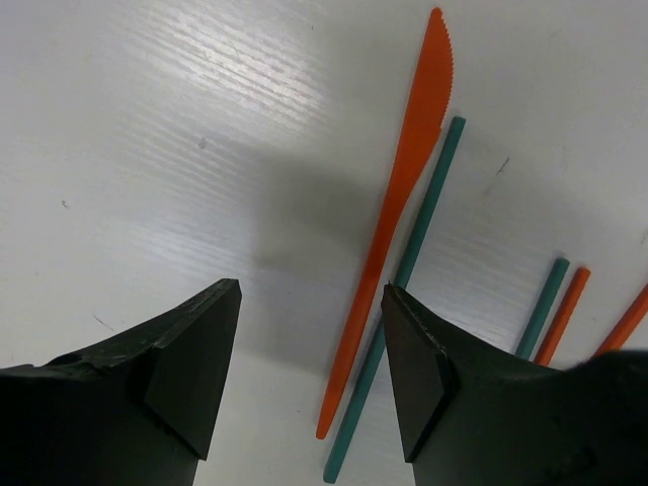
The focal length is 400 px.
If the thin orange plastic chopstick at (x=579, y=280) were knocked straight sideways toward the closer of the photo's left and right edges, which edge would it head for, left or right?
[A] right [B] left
A
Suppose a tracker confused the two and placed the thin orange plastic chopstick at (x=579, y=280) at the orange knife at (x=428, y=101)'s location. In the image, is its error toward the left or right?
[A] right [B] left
B
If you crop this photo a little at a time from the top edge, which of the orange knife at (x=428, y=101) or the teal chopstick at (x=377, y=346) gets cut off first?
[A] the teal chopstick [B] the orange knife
B
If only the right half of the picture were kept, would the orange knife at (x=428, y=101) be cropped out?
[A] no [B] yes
A
